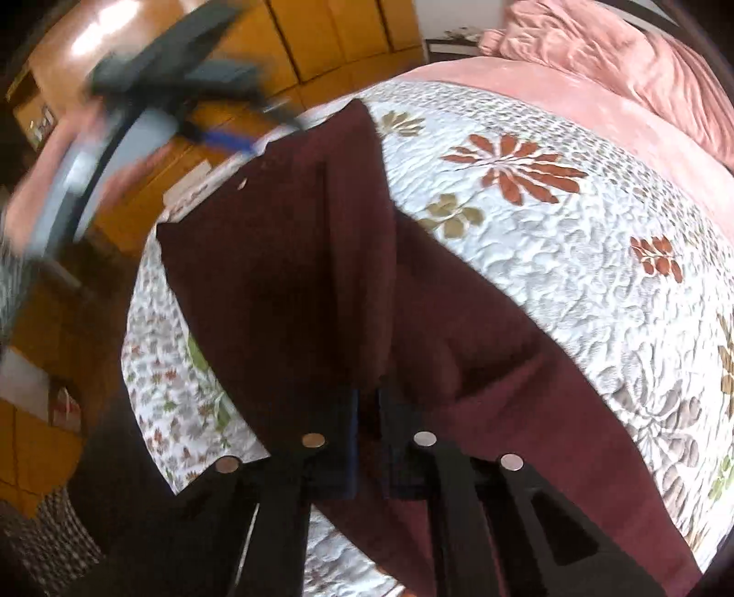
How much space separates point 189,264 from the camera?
277 mm

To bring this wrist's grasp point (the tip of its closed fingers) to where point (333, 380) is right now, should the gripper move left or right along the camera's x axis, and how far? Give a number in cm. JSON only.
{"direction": "left", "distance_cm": 2.3}

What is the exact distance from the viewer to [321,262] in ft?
0.740

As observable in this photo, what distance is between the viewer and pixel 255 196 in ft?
1.019

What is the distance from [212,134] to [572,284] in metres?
0.336

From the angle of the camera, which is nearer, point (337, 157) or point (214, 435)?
point (214, 435)

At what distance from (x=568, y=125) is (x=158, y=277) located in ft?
2.225

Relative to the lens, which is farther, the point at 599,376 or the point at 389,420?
the point at 599,376

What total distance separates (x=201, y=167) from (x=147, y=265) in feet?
3.818

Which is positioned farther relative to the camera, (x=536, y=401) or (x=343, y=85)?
(x=343, y=85)

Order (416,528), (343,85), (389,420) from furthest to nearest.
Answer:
(343,85) > (416,528) > (389,420)

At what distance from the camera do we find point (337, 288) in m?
0.208

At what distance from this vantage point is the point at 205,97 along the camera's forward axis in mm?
127

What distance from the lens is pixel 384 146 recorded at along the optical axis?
32.7 centimetres

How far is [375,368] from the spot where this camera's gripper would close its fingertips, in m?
0.044

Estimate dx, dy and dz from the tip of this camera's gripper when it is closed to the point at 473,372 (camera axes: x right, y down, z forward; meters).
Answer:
(0.064, 0.000, 0.032)

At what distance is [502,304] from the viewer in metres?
0.175

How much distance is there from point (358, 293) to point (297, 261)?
0.072 m

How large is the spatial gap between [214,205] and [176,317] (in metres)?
0.179

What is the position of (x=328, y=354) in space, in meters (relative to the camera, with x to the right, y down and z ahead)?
(-0.026, 0.028, 0.189)

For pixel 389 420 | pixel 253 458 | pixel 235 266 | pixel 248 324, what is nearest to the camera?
pixel 389 420

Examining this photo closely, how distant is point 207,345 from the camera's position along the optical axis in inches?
8.77

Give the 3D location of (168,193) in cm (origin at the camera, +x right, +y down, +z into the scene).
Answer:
(-104.8, -63.1, 111.7)

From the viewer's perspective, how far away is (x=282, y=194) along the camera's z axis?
28.8cm

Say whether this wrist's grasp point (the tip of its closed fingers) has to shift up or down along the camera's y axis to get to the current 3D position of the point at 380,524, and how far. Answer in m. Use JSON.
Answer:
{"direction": "down", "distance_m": 0.087}

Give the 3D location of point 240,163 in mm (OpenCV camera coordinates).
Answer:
(-232, -275, 427)

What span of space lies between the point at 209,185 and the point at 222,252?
258mm
